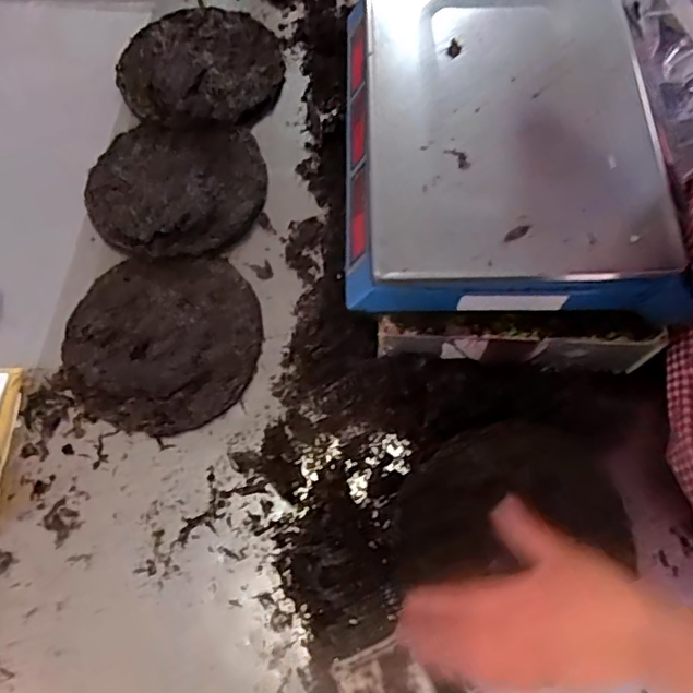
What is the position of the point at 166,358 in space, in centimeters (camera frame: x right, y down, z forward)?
(-18.0, 1.2, 61.1)

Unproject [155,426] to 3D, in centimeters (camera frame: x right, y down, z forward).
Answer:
(-18.6, 7.7, 59.6)

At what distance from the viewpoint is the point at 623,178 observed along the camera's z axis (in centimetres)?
47.2

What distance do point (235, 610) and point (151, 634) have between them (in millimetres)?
73

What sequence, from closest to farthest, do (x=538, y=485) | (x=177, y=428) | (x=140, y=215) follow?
(x=538, y=485) < (x=177, y=428) < (x=140, y=215)

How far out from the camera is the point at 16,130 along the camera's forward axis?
772 millimetres

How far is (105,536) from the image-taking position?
565mm

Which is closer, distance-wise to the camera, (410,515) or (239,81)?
(410,515)

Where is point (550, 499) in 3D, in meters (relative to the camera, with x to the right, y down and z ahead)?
(0.170, 0.127, 0.512)

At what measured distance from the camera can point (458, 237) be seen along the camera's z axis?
0.46m

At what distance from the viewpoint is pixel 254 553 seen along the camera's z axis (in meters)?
0.56

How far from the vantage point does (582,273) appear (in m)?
0.45

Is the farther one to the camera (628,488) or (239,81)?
(239,81)

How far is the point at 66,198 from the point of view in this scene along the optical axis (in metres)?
0.87

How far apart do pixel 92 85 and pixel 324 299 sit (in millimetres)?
448

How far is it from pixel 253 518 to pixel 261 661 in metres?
0.12

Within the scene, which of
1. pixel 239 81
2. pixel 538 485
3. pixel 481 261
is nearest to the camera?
pixel 481 261

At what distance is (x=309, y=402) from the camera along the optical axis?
608 mm

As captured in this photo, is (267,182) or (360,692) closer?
(360,692)

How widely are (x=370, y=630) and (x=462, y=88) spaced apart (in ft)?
1.54

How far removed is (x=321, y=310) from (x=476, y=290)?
0.21 metres

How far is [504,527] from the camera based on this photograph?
1.406ft

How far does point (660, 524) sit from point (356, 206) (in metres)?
0.40
